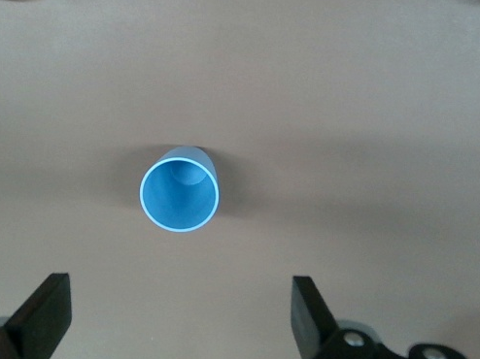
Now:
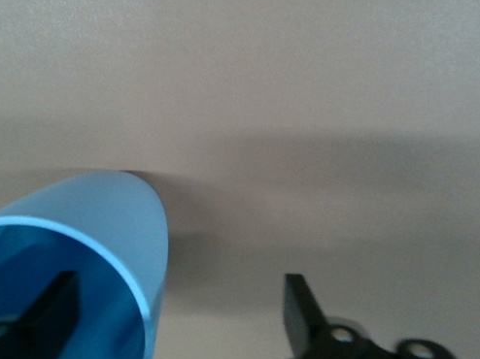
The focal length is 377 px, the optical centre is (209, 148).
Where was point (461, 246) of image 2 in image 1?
[348, 187]
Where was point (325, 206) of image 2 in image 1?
[285, 165]
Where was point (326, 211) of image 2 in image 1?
[286, 167]
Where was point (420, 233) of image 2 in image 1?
[329, 180]
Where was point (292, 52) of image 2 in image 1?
[272, 96]
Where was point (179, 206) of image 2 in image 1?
[218, 163]
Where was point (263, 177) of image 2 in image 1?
[257, 151]
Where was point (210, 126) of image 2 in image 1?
[234, 127]
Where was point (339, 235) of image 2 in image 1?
[291, 179]
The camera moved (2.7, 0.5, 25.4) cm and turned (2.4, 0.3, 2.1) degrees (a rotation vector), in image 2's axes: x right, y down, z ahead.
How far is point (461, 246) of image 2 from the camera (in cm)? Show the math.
Same point in image 1: (348, 187)
Lens distortion: small
With the camera's turn undone = (348, 187) rotated by (-2.4, -0.3, -2.1) degrees = (348, 198)
Shift in x = 348 - 461 = -113 px
Pixels from centre = 348 - 209 = 139 px
Depth = (focal length * move right - pixels from centre * move ahead) / shift = (377 * 2.7 - 139 * 25.4) / (-113) = (1017.9 - 3530.6) / (-113) = -2512.7 / (-113) = 22.2 cm
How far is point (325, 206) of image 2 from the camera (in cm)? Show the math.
Same point in image 1: (285, 165)
Lens distortion: small
With the camera's turn undone = (285, 165) rotated by (-2.4, -0.3, -2.1) degrees = (284, 178)
Shift in x = 284 - 325 = -41 px
Pixels from centre = 284 - 209 = 75 px
Depth = (focal length * move right - pixels from centre * move ahead) / shift = (377 * 2.7 - 75 * 25.4) / (-41) = (1017.9 - 1905) / (-41) = -887.1 / (-41) = 21.6 cm
